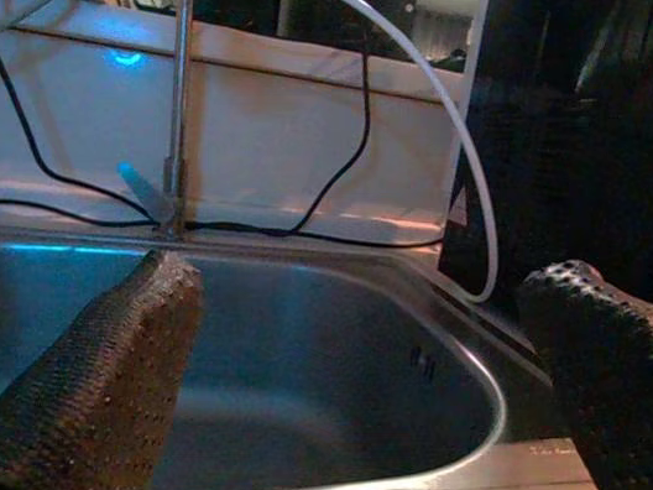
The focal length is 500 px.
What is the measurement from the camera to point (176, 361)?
85 millimetres

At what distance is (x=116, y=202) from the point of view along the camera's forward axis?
550 mm

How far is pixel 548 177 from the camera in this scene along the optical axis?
0.403 meters

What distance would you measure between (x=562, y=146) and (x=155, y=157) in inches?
16.25

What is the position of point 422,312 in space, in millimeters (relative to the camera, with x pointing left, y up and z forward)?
(-85, -60, 438)

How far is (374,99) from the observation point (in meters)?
0.581

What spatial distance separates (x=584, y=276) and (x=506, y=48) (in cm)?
42.7

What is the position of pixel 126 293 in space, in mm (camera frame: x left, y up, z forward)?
(32, -8, 78)

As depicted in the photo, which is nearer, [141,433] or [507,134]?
[141,433]

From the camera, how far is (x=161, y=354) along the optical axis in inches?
3.10

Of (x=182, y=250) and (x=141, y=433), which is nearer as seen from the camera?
(x=141, y=433)

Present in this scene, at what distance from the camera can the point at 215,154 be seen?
0.570 m

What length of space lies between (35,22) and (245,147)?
24.0 centimetres

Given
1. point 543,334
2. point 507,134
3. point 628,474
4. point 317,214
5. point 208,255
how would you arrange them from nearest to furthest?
1. point 628,474
2. point 543,334
3. point 507,134
4. point 208,255
5. point 317,214

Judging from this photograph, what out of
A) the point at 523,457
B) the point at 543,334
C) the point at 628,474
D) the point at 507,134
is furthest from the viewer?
the point at 507,134

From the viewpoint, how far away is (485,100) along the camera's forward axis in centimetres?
47.5

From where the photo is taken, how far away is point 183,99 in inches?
19.93

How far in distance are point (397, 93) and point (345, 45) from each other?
0.082m

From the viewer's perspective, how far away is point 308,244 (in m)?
0.595

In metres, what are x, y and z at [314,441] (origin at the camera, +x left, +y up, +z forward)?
(0.012, -0.199, 0.500)

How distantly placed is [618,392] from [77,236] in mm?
523

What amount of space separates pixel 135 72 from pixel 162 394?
0.519 m

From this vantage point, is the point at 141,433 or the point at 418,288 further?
the point at 418,288
